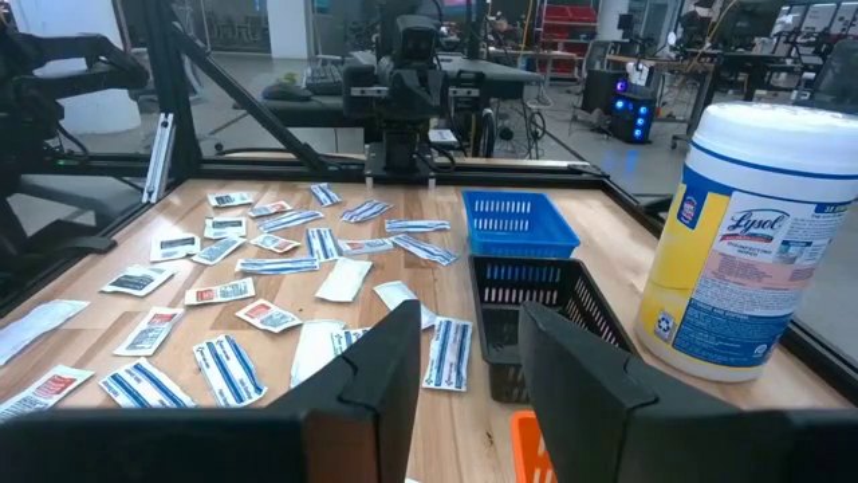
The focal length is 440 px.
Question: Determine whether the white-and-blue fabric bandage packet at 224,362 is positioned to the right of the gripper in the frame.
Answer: no

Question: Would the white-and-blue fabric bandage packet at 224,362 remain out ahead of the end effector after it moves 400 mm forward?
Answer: no

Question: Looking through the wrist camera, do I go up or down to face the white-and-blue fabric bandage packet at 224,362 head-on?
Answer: down

